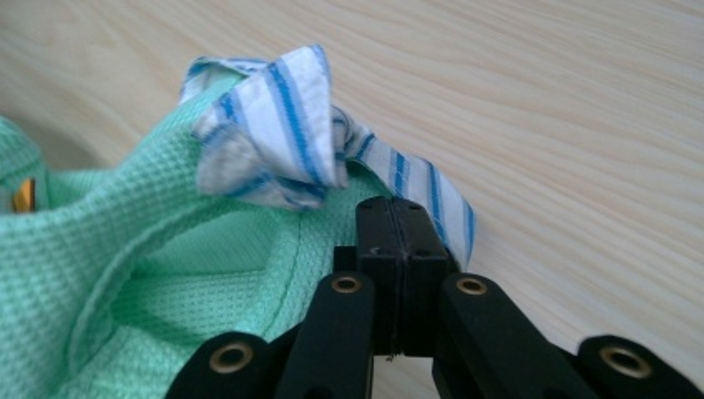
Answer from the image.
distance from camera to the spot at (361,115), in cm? About 17.3cm.
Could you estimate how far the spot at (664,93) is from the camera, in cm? About 17.5cm.
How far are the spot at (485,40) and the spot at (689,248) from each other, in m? About 0.134m.
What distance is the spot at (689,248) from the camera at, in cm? About 13.6cm.
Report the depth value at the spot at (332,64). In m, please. About 0.191m.
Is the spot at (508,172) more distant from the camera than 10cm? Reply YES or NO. YES.
